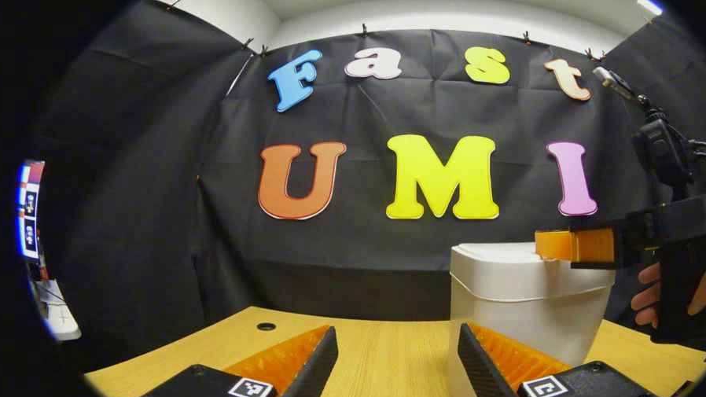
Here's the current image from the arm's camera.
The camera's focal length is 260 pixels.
spatial distance point [387, 101] to the white desktop bin at pixel [523, 306] (cm) = 79.3
direct distance point [330, 235]–point [528, 383] (cm) = 68.7
3D distance between point [532, 262] and point [403, 297] (cm) = 53.3
the white desktop bin at pixel [523, 306] camera distance (cm) = 16.9
